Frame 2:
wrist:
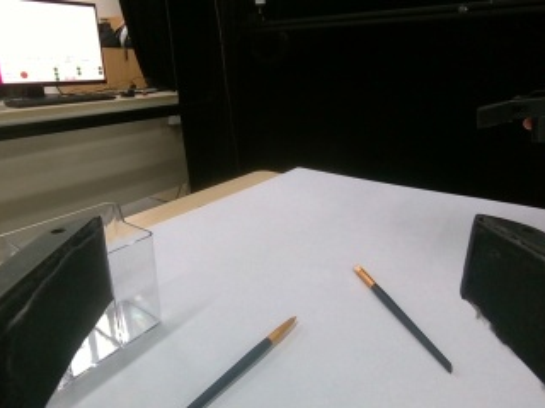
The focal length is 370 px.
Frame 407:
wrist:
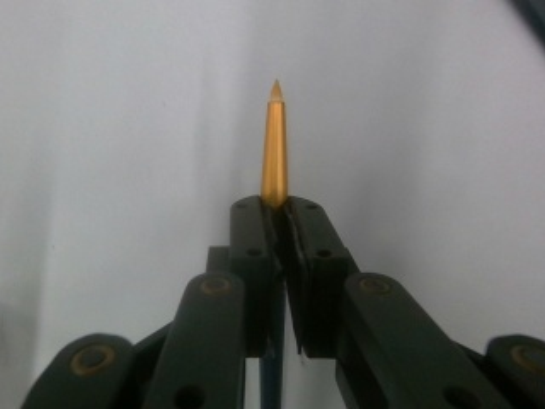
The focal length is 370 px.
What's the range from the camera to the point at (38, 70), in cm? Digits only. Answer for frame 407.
12
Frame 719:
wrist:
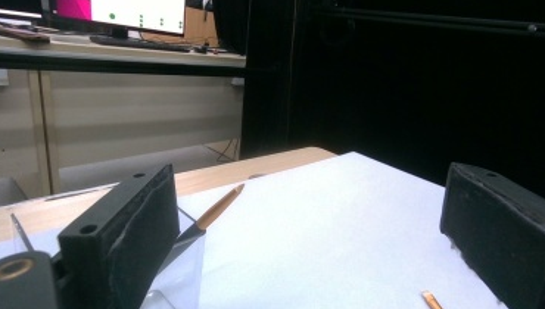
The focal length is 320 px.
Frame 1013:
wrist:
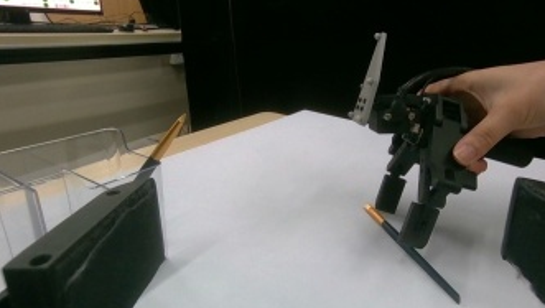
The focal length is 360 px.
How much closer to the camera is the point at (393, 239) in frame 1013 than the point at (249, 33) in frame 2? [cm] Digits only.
123
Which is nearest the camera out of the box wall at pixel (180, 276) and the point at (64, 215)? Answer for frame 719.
box wall at pixel (180, 276)
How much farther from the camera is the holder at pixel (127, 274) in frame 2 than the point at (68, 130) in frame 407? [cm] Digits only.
16
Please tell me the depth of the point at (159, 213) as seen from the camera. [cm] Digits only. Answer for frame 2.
61
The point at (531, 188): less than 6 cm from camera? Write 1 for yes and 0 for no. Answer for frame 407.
0
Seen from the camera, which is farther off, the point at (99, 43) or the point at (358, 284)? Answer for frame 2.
point at (99, 43)
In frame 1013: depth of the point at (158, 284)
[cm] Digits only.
27
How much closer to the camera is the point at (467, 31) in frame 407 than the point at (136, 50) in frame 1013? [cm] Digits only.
113
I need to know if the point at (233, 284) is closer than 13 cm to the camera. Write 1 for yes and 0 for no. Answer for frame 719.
0
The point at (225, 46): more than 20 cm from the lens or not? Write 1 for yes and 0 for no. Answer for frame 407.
0
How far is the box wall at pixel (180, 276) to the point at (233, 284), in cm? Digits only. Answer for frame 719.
9
